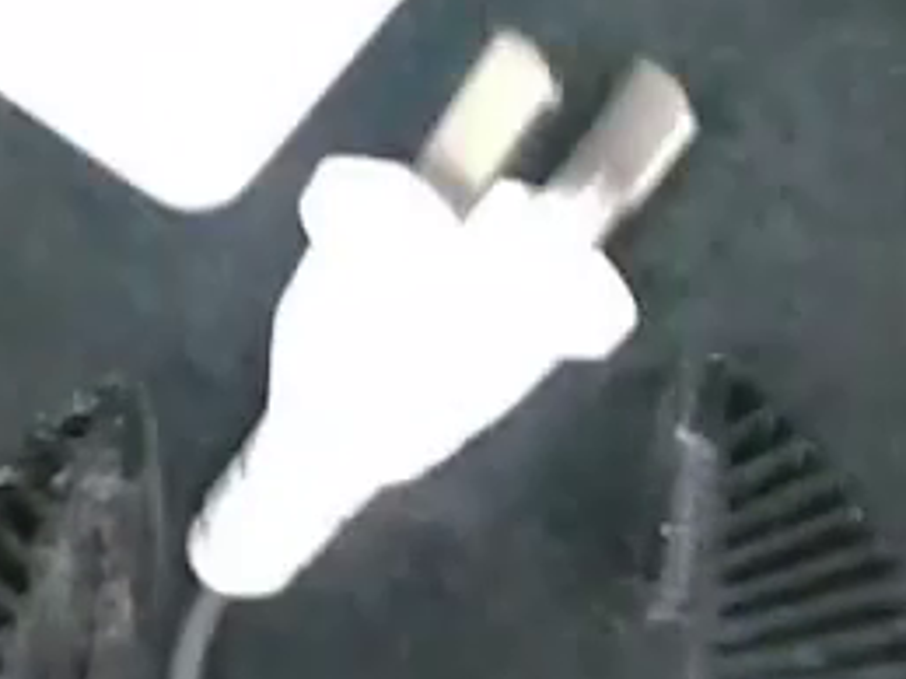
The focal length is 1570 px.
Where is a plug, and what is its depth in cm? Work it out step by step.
Position in the image: (425, 313)
Endpoints: (322, 170), (498, 414)
Span in the image = √((498 − 322)² + (414 − 170)²) = 301 px
Real span ≈ 2.4 cm
Distance from the camera = focal length × real span / span in the image = 1570 × 2.4 / 301 = 12.5 cm
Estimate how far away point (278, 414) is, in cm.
12.7
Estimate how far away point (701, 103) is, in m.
0.12
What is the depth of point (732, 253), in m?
0.12
